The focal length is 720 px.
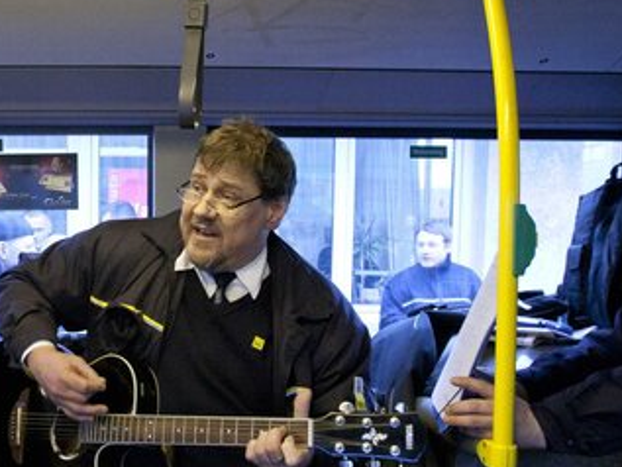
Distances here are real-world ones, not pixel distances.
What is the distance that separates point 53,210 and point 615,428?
2.56 metres

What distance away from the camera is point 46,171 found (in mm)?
3355

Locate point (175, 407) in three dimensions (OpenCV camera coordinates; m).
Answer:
(-0.44, 0.56, 2.25)

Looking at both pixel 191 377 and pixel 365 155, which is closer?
pixel 191 377

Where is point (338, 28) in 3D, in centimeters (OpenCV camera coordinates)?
(10, -80, 289)

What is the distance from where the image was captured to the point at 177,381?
227 cm

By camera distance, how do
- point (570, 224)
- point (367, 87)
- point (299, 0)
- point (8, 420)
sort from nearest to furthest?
point (8, 420)
point (299, 0)
point (367, 87)
point (570, 224)

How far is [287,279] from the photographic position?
240cm

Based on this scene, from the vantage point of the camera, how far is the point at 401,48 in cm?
305

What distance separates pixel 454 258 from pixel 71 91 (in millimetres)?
2103

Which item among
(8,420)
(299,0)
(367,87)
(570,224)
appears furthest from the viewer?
(570,224)

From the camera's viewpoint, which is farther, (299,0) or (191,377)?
(299,0)

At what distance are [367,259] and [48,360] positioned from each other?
6.86ft

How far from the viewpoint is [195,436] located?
6.70 ft

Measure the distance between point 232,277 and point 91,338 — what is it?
52 centimetres

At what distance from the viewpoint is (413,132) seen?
12.2ft

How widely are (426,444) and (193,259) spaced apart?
2.92 ft

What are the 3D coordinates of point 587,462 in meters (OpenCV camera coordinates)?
(0.84, 0.71, 2.32)

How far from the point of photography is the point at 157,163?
3.33 m

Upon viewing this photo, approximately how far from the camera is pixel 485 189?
12.7 feet

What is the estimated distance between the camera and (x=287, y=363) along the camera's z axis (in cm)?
226

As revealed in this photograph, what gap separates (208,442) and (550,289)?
2.53 meters

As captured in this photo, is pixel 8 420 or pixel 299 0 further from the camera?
pixel 299 0
